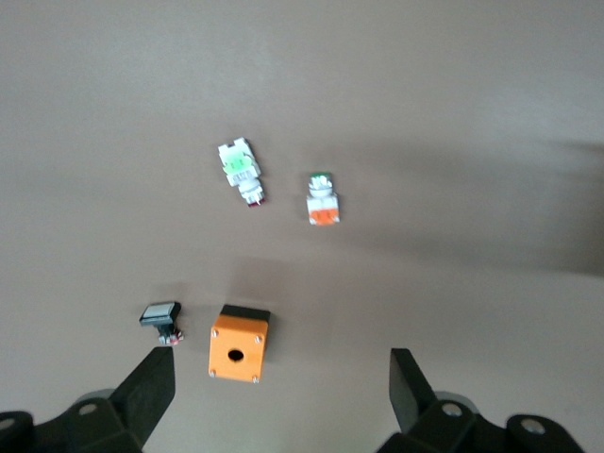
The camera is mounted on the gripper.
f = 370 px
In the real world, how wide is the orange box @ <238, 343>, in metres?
0.075 metres
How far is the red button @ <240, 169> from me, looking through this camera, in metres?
0.449 metres
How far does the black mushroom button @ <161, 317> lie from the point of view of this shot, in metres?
0.516 metres
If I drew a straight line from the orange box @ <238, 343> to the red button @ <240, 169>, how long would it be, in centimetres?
22.8 centimetres
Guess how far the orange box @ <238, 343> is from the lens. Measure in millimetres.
483 millimetres
